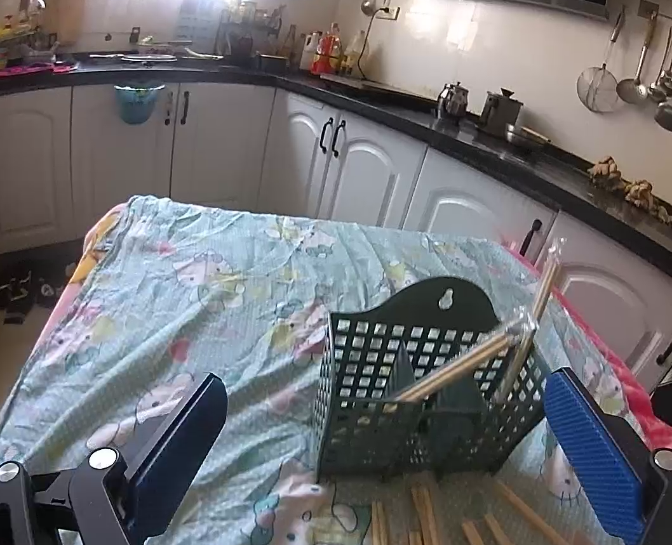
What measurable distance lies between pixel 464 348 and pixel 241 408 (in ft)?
0.68

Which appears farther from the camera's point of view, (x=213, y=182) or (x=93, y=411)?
(x=213, y=182)

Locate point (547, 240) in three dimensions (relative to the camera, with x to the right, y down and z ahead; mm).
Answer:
(450, -71, 751)

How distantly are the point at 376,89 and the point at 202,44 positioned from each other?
3.454ft

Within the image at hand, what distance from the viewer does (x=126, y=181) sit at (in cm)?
131.0

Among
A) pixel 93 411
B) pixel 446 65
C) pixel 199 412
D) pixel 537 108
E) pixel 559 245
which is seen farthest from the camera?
pixel 446 65

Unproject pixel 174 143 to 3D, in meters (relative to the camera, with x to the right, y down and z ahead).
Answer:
(-0.628, -0.486, 1.354)

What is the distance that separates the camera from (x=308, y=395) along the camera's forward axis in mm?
363

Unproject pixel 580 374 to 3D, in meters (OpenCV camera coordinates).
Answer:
(0.332, 0.142, 0.450)

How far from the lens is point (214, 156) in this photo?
1.49 meters

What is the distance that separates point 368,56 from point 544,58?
37.61 inches

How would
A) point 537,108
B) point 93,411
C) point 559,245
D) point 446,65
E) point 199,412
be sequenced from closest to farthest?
point 199,412 → point 93,411 → point 559,245 → point 537,108 → point 446,65

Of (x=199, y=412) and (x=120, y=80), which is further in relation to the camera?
(x=120, y=80)

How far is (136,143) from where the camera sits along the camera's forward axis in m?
1.25

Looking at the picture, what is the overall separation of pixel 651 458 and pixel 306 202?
4.740 ft

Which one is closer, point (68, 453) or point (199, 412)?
point (199, 412)

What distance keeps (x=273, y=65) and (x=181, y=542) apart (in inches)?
72.47

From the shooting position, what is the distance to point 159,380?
33.8 centimetres

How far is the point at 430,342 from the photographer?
0.31 meters

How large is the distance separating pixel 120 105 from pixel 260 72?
0.61 m

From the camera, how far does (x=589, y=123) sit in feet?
3.44

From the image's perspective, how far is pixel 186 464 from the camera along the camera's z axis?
0.278 feet

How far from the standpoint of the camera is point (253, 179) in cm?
167.3
